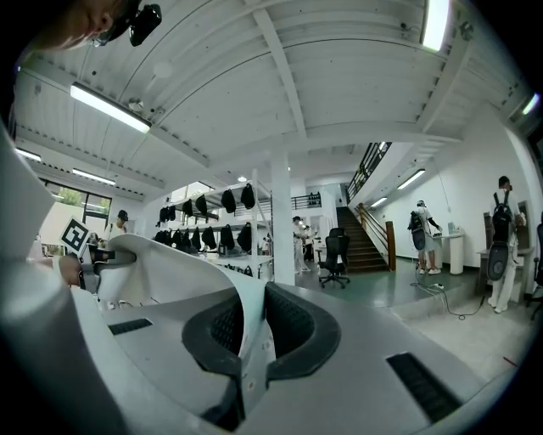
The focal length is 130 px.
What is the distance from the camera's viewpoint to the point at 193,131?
5.187 feet

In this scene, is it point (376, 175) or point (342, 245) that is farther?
point (376, 175)

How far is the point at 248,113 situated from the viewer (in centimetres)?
142.9

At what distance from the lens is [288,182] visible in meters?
1.743

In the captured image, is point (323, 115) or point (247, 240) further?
point (323, 115)

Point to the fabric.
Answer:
(245, 340)

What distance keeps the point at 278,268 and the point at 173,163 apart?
2.908 meters

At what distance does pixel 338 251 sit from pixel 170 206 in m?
2.988

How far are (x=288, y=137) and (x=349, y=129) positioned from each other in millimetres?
925

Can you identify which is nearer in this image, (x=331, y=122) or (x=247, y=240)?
(x=247, y=240)

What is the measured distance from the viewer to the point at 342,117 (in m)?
1.397

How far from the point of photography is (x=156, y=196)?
3301 mm

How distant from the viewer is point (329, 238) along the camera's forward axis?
7.277 feet

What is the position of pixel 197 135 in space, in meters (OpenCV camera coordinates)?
(-1.160, -1.337, 1.684)

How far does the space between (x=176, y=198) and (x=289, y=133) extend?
212.02 inches

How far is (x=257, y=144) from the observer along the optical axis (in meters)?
1.961

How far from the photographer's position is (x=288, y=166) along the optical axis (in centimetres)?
183.4

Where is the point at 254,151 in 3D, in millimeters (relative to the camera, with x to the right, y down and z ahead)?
(-245, -1105, 1958)
